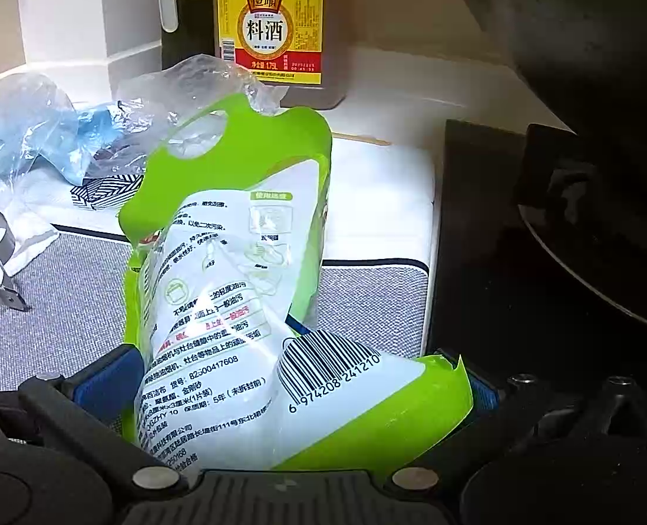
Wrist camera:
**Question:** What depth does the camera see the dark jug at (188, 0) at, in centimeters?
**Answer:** 39.2 centimeters

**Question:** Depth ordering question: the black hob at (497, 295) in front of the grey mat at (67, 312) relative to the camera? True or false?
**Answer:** False

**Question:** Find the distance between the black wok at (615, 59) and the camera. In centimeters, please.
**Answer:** 12.4 centimeters

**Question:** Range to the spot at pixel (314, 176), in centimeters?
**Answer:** 15.2 centimeters

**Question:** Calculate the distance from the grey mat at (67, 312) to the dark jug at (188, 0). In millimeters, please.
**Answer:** 376 millimeters

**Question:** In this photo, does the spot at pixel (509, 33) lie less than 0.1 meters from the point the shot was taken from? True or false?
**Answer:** False

